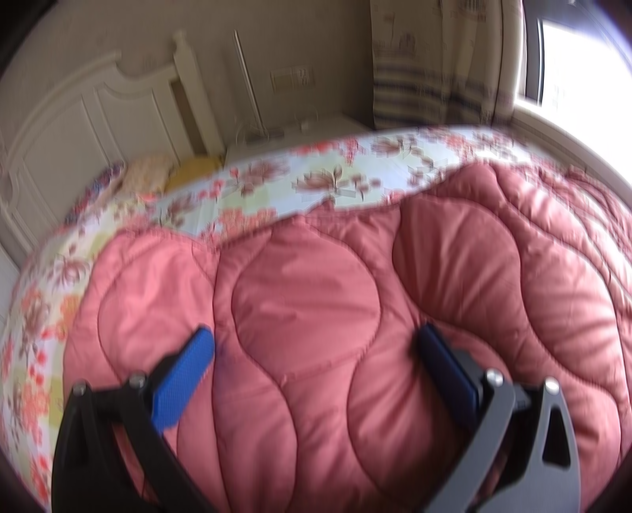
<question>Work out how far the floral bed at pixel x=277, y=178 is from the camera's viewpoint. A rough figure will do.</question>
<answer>12 inches</answer>
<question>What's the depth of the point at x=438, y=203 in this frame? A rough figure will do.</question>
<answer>6 inches</answer>
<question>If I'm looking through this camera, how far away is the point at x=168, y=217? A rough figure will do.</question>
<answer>11 inches</answer>
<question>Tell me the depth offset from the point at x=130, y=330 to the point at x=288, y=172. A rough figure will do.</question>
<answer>8 inches</answer>
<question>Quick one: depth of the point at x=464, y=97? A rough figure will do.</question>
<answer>18 inches</answer>
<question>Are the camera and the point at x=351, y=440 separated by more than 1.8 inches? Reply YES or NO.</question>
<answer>YES</answer>
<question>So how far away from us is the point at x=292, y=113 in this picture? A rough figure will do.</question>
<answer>35 inches</answer>
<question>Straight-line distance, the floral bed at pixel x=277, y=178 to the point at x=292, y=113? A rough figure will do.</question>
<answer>31 inches</answer>
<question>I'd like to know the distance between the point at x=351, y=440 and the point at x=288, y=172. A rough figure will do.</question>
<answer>12 inches</answer>
